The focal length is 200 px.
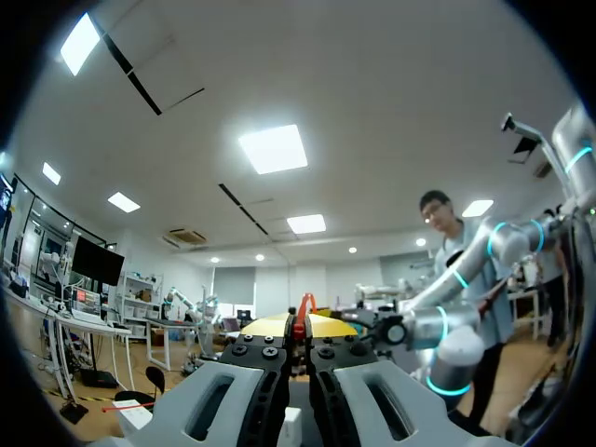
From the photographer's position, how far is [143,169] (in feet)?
6.118

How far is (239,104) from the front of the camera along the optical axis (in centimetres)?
137.8

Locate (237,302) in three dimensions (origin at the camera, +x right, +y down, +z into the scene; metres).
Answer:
(-1.915, 2.087, 5.278)

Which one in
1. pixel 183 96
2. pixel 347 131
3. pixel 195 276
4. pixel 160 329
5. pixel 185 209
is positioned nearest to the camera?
pixel 183 96

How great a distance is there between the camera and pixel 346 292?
194.78 inches

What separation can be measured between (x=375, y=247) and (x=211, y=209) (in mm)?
3666

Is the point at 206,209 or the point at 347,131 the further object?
the point at 206,209

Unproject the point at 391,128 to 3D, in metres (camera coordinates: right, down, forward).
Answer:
(0.885, -1.023, 1.632)

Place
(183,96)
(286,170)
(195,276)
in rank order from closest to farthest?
(183,96) < (286,170) < (195,276)

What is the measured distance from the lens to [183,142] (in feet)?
5.433

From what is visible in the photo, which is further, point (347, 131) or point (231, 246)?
point (231, 246)

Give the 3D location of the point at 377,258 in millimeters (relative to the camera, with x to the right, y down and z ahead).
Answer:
(2061, 764, 5133)

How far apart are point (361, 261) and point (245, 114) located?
4632mm

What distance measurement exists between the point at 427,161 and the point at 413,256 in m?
3.706

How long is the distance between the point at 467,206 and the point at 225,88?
4415 millimetres

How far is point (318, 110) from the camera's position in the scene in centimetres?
149.8

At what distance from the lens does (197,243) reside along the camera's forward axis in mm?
4179

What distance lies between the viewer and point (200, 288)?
532.7 centimetres

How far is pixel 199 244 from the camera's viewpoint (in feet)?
14.140

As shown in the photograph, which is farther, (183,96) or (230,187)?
(230,187)

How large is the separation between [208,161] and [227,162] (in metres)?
0.236

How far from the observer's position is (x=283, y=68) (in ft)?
3.619

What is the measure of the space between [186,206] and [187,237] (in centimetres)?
139.9
